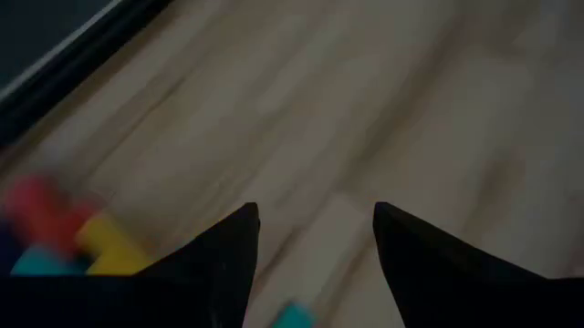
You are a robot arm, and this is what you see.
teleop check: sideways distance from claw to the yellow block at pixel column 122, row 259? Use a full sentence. The off-center distance of the yellow block at pixel column 122, row 259 from the gripper centerline is 14.0 cm to the left.
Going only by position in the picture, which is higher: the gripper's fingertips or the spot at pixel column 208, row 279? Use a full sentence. In the picture, the gripper's fingertips appear higher than the spot at pixel column 208, row 279.
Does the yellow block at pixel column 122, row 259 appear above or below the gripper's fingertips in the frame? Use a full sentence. The yellow block at pixel column 122, row 259 appears below the gripper's fingertips in the frame.
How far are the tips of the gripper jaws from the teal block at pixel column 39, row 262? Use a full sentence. The distance separating the teal block at pixel column 39, row 262 from the fingertips is 22.9 cm.
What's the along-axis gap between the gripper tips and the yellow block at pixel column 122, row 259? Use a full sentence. Along the tool axis, the yellow block at pixel column 122, row 259 sits beyond the tool tip by 8.7 cm.
